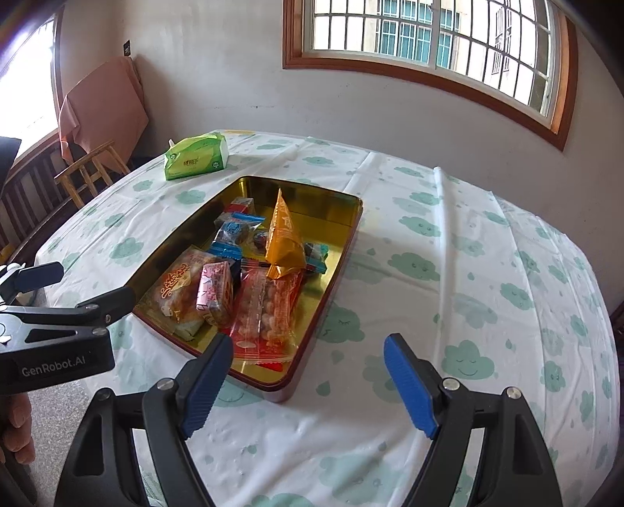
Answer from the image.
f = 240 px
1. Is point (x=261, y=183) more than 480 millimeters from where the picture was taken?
No
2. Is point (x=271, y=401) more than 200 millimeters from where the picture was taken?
No
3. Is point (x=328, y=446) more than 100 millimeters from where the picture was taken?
Yes
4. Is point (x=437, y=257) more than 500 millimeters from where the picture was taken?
No
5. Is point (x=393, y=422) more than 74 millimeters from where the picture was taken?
Yes
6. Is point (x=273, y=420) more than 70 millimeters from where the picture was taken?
Yes
